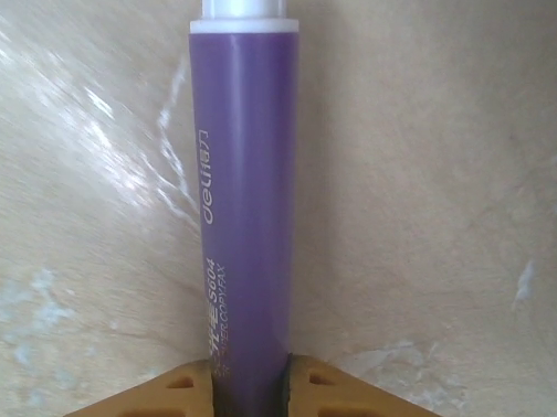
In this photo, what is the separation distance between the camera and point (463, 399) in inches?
3.97

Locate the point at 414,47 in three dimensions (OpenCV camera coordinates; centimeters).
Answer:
(2.4, -2.8, 7.8)

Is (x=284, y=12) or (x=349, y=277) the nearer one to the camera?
(x=284, y=12)

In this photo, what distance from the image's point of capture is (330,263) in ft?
0.296

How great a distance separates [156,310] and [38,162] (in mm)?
39

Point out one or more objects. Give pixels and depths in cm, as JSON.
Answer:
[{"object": "mottled table", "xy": [430, 183], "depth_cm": 8.5}, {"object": "purple marker", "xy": [242, 183], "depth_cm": 6.4}]

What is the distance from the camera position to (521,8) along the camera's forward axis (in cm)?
7.7

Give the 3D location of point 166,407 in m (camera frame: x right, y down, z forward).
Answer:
(-0.018, 0.033, 0.069)

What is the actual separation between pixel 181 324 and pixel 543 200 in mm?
78

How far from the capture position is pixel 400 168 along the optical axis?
0.084 m

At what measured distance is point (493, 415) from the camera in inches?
4.02

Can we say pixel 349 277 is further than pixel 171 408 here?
Yes

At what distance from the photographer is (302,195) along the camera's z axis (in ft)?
0.282

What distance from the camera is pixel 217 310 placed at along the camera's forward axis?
7.4 cm

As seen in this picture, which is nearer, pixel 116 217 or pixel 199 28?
pixel 199 28

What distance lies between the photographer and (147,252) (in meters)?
0.089
